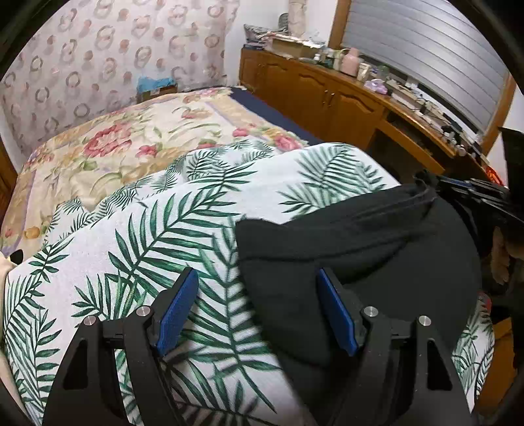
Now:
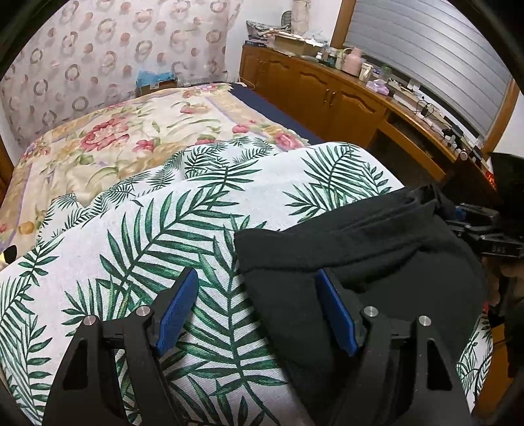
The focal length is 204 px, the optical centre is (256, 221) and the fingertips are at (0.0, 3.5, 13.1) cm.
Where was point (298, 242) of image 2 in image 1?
[295, 235]
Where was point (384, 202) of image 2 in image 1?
[377, 198]
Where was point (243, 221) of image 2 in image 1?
[239, 219]
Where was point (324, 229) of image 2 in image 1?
[318, 224]
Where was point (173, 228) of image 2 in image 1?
[175, 226]
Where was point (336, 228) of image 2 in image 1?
[330, 222]
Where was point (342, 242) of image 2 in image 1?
[338, 234]
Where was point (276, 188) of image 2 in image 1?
[271, 188]
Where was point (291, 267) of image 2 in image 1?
[287, 258]
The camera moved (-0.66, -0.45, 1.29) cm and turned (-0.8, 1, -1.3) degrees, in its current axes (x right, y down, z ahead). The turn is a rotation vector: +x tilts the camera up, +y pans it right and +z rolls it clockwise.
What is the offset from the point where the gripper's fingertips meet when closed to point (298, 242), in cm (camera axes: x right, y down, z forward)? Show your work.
Same point in image 1: (295, 235)
Lens distortion: small
Corrected for the turn = (295, 235) rotated by (0.8, -1, 1.3) degrees = (291, 233)
Disparity in y = 233 - 242 = -9 px, too small to triangulate
Depth ≈ 13.6 cm
Right of the camera = (x - centre x) * depth / focal length = (298 - 256) * 13.6 / 204 = 2.8 cm
Down from the camera = (y - centre y) * depth / focal length = (242 - 221) * 13.6 / 204 = 1.4 cm
Offset = (right, down, depth) - fingertips = (2.8, 1.4, 13.6) - (0.0, 3.5, 13.1) = (2.8, -2.1, 0.5) cm
Between the fingers? no
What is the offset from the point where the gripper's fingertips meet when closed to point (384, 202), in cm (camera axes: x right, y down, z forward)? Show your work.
Same point in image 1: (377, 198)
Lens distortion: too large to triangulate
Depth ≈ 17.3 cm
Right of the camera ≈ 12.7 cm
Down from the camera ≈ -2.0 cm
Offset = (right, down, depth) - fingertips = (12.7, -2.0, 17.3) - (0.0, 3.5, 13.1) = (12.7, -5.5, 4.2) cm
Between the fingers? no
